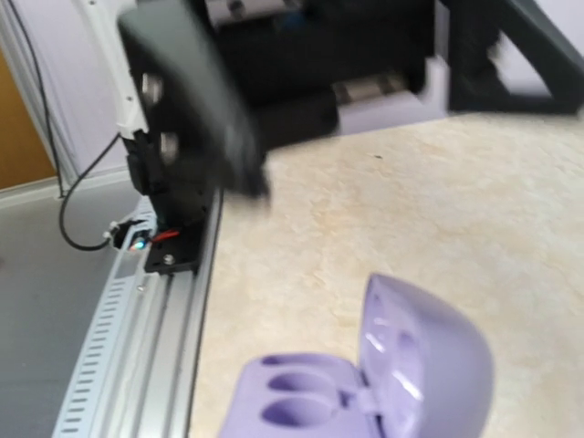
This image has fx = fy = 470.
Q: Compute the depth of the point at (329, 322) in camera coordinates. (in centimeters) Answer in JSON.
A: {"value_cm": 43}
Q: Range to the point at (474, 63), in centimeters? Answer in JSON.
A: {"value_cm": 16}
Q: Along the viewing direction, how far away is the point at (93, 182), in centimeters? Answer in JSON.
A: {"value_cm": 78}
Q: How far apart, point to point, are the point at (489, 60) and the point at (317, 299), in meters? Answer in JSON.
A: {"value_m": 0.33}
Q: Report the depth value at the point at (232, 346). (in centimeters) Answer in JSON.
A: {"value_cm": 43}
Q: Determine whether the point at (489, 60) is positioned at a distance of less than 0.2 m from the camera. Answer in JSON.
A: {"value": true}
